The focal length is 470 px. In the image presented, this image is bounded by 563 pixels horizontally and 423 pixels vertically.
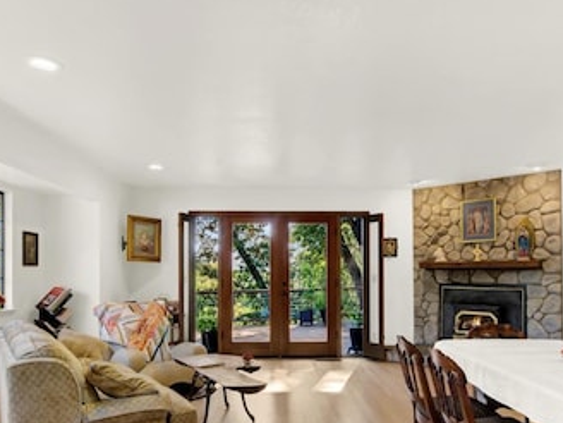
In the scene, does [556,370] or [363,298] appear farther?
[363,298]

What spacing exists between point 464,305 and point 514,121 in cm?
304

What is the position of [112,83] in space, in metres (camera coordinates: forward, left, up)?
(2.98, 1.03, 0.76)

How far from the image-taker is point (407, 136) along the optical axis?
4150 mm

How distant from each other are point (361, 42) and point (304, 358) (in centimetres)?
482

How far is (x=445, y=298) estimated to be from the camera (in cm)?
619

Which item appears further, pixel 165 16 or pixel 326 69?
pixel 326 69

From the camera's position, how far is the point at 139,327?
4432 mm

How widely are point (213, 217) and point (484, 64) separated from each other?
446cm

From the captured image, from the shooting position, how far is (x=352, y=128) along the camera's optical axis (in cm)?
389

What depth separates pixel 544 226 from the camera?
5.50m

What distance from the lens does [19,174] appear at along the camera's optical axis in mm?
3912

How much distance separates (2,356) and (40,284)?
8.29 feet

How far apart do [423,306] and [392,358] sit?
82cm

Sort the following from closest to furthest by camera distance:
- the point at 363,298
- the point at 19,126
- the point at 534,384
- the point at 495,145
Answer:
the point at 534,384
the point at 19,126
the point at 495,145
the point at 363,298

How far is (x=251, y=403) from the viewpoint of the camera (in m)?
4.24

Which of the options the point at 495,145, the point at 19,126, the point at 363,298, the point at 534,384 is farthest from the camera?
the point at 363,298

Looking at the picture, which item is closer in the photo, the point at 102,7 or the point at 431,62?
the point at 102,7

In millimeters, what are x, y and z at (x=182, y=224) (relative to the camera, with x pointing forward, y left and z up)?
(6454, 1356, -213)

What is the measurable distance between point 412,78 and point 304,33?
0.88 meters

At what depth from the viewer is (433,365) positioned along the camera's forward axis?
2367 mm

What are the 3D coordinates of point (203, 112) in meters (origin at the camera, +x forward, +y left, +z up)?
(3.50, 0.56, 0.69)

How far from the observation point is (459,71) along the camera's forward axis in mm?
2842
